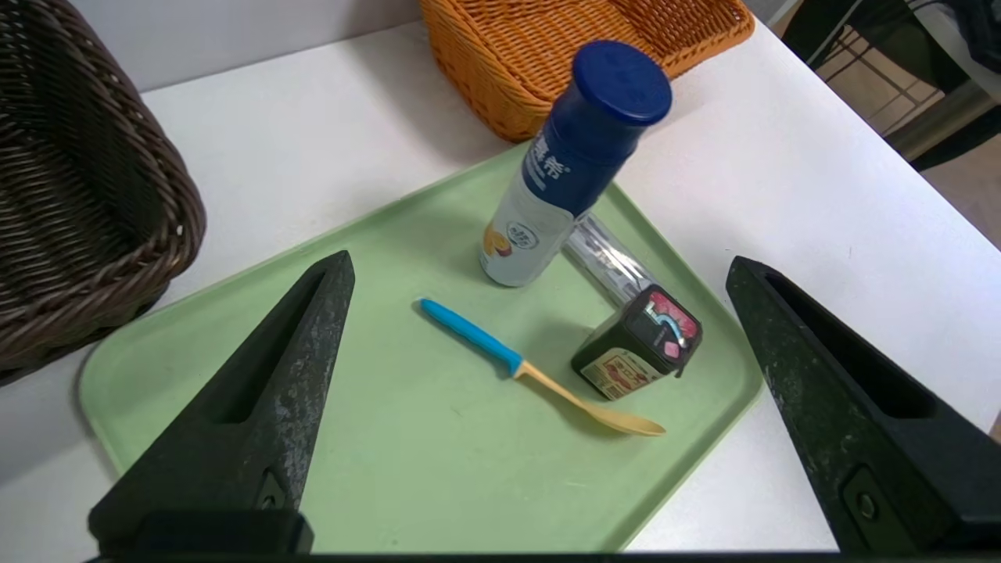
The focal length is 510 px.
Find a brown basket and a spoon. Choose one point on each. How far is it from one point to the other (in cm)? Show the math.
Brown basket: at (502, 65), depth ≈ 34.1 cm
Spoon: at (627, 423), depth ≈ 31.9 cm
Difference across the image ≈ 24.9 cm
Depth difference = 34.1 − 31.9 = 2.2 cm
Distance = √(difference across the image² + depth difference²) = √(24.9² + 2.2²) = 25.0 cm
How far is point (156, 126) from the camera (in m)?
0.233
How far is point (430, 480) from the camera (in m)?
0.293
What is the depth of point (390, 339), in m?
0.323
